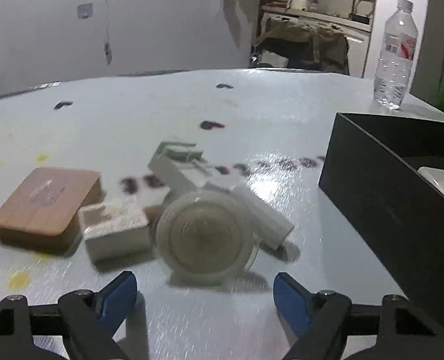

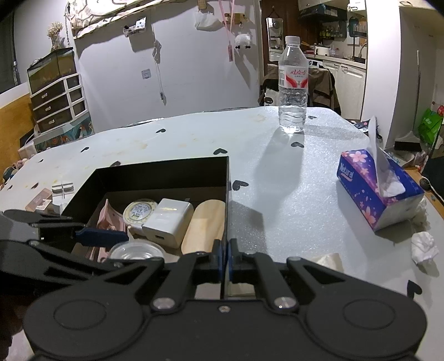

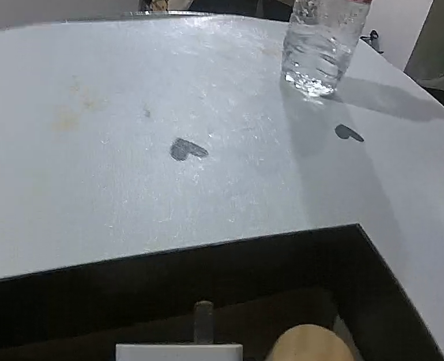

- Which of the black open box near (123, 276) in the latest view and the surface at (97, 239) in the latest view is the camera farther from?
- Checking the black open box near (123, 276) in the latest view against the surface at (97, 239) in the latest view, the farther from the camera turns out to be the surface at (97, 239) in the latest view.
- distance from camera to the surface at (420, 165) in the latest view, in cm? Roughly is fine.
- Along the camera's viewing axis, the surface at (420, 165) in the latest view is 37 cm out.
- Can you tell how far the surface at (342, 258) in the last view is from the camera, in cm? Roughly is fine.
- The distance between the lens and the surface at (342, 258) in the last view is 18 cm.
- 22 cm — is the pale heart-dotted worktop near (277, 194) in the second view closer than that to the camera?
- no
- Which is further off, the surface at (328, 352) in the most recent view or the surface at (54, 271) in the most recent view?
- Of the two, the surface at (328, 352) in the most recent view and the surface at (54, 271) in the most recent view, the farther is the surface at (328, 352) in the most recent view.
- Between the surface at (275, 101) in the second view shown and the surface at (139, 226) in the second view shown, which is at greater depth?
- Ranking the surface at (275, 101) in the second view shown and the surface at (139, 226) in the second view shown by depth, the farther comes out as the surface at (275, 101) in the second view shown.
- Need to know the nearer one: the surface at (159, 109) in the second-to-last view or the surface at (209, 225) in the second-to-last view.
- Between the surface at (159, 109) in the second-to-last view and the surface at (209, 225) in the second-to-last view, the one that comes first in depth is the surface at (209, 225) in the second-to-last view.
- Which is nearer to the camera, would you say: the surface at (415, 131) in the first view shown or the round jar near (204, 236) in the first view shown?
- In the comparison between the surface at (415, 131) in the first view shown and the round jar near (204, 236) in the first view shown, the closer to the camera is the round jar near (204, 236) in the first view shown.
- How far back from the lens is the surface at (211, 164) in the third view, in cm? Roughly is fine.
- The surface at (211, 164) in the third view sits 30 cm from the camera.
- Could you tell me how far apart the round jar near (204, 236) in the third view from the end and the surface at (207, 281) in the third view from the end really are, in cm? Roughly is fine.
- The Euclidean distance from the round jar near (204, 236) in the third view from the end to the surface at (207, 281) in the third view from the end measures 3 cm.
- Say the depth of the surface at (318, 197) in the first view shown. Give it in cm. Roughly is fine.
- The surface at (318, 197) in the first view shown sits 25 cm from the camera.
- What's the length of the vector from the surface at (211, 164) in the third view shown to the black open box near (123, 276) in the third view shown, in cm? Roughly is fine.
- The direct distance between the surface at (211, 164) in the third view shown and the black open box near (123, 276) in the third view shown works out to 17 cm.
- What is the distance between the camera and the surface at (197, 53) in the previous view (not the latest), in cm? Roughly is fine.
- Along the camera's viewing axis, the surface at (197, 53) in the previous view (not the latest) is 97 cm out.
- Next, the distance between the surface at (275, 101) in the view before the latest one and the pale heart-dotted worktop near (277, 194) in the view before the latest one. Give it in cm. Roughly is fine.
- The distance from the surface at (275, 101) in the view before the latest one to the pale heart-dotted worktop near (277, 194) in the view before the latest one is 95 cm.
